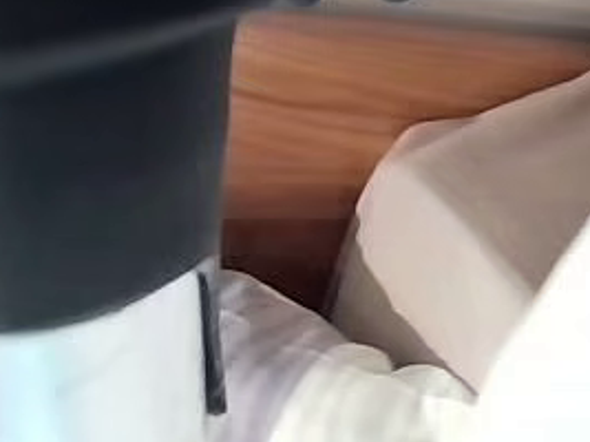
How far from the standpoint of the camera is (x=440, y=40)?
0.528 metres

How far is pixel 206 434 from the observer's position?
0.254 feet

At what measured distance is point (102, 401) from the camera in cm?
6.6

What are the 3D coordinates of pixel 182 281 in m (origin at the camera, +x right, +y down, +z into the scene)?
(-0.011, 0.006, 0.069)

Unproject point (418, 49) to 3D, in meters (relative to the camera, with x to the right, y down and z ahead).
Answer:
(0.101, -0.139, 0.527)

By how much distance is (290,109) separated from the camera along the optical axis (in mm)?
496

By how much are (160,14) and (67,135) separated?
0.042 feet

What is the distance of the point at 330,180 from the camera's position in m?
0.510

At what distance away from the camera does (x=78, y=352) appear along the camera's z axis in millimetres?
64

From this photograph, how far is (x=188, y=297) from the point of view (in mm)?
70

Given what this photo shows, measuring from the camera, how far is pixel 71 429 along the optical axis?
66 mm

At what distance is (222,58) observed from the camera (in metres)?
0.064

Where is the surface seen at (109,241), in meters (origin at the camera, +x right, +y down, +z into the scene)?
(-0.017, 0.002, 0.062)

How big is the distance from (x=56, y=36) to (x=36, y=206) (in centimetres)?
1.5
